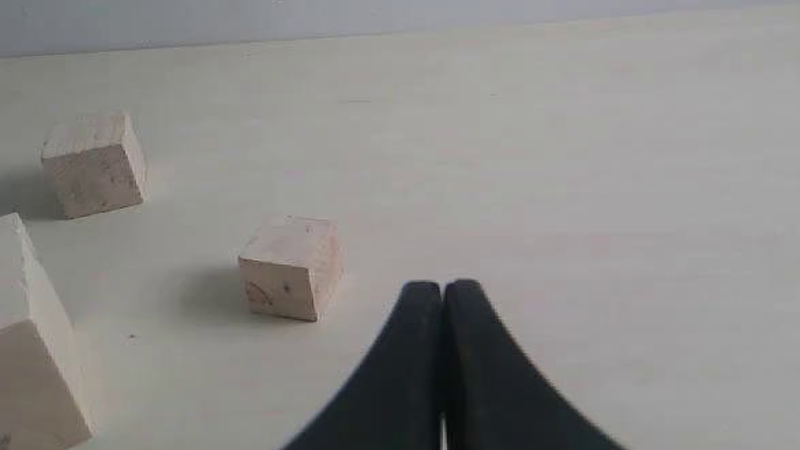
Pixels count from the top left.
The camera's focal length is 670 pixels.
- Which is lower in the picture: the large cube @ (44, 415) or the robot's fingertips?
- The large cube @ (44, 415)
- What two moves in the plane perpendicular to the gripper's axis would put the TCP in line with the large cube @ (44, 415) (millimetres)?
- Left 169 mm / down 139 mm
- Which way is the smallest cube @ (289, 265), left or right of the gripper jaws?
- Left
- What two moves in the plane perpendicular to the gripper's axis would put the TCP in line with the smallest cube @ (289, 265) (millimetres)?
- Left 73 mm / down 105 mm
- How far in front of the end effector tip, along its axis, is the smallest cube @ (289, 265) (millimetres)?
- 201 mm
